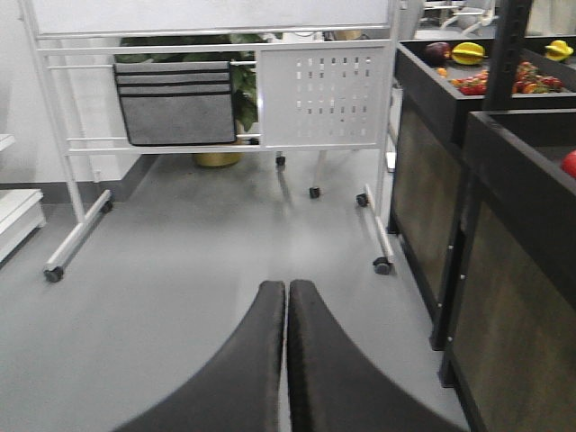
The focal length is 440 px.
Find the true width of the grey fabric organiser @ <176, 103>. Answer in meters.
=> 0.403 m
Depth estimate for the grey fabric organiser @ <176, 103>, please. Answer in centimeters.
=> 161.4 cm
